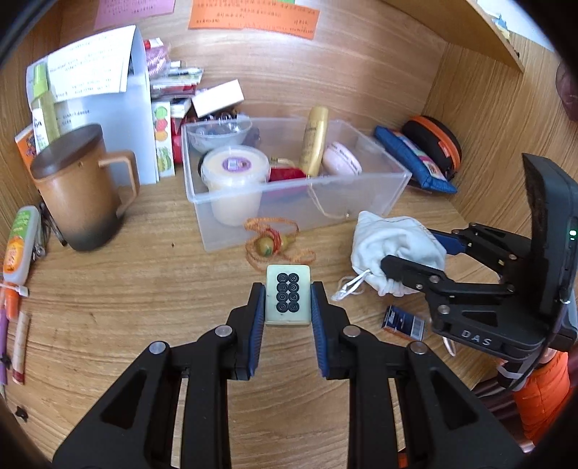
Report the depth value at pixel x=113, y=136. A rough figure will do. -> Depth: 20cm.
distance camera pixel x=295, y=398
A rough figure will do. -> The camera is 13cm from pixel x=295, y=398.
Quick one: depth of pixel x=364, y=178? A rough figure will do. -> About 21cm.
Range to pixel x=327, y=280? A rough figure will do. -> Around 21cm.
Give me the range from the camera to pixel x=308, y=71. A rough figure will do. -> The camera is 32cm from pixel x=308, y=71.
